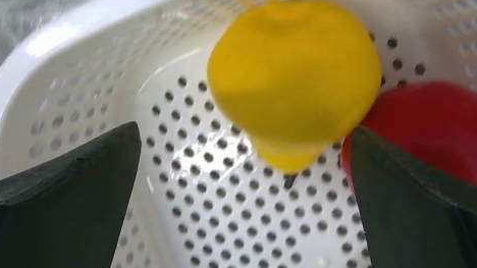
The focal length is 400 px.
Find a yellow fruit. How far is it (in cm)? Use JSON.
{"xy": [294, 69], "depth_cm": 16.0}
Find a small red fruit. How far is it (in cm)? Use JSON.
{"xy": [447, 125], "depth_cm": 15.7}
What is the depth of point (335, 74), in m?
0.158
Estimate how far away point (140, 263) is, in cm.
23.4
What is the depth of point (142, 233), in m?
0.241
